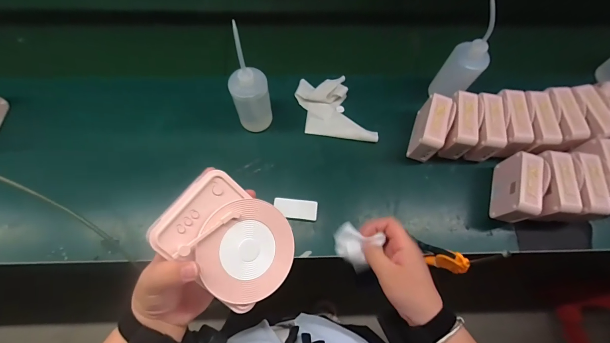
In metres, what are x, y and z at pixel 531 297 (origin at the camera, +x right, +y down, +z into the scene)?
(0.899, 0.500, 1.214)

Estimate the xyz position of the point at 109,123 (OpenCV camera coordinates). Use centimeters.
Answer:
(-44.9, -10.9, 70.3)

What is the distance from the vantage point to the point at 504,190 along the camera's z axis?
61.9cm

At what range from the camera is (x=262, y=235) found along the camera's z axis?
321 mm

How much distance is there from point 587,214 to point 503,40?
2.728ft

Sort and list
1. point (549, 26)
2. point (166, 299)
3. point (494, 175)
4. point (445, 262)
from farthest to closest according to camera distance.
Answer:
point (549, 26) > point (494, 175) > point (445, 262) > point (166, 299)

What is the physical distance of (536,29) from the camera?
39.96 inches

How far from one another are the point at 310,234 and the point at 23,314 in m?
1.230

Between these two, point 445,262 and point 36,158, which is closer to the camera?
point 445,262

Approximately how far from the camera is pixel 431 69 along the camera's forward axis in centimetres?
83.7

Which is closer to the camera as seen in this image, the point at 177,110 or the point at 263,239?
the point at 263,239

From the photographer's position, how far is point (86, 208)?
2.221 ft

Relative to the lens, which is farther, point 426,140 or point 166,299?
point 426,140

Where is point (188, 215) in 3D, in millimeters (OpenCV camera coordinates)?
(-112, 42, 293)

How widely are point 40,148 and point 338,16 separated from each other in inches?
33.07

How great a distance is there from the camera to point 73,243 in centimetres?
64.7

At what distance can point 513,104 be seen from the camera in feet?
2.065

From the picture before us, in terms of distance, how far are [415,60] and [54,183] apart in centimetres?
94.5

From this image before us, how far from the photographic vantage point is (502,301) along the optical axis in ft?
4.412

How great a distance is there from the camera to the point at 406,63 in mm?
878

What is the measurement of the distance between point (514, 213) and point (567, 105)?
26.9 cm

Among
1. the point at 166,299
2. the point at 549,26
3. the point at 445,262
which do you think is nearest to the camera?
the point at 166,299

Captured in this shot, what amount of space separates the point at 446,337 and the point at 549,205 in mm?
388
